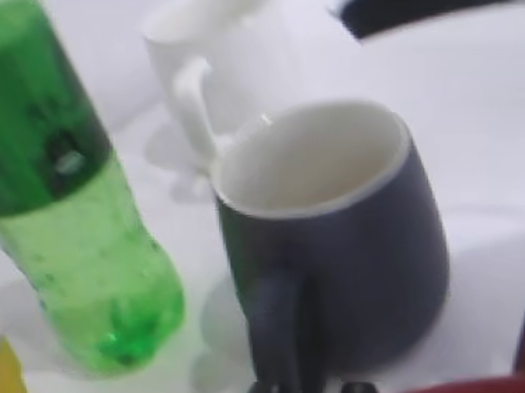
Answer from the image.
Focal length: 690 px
1. Which is at less depth: the dark grey mug at (331, 226) or the white mug at (222, 52)?
the dark grey mug
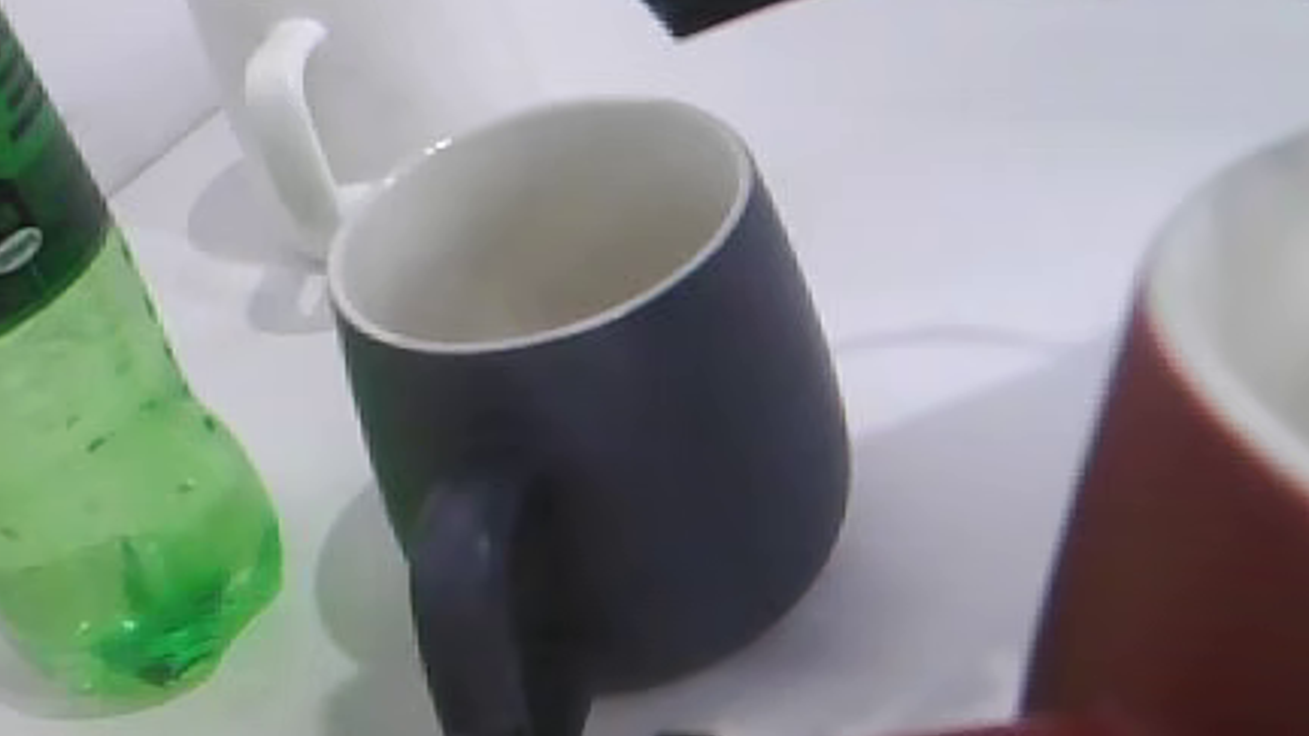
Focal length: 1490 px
2. Which is at less depth: the white mug at (346, 1) or the dark grey mug at (589, 358)?
the dark grey mug
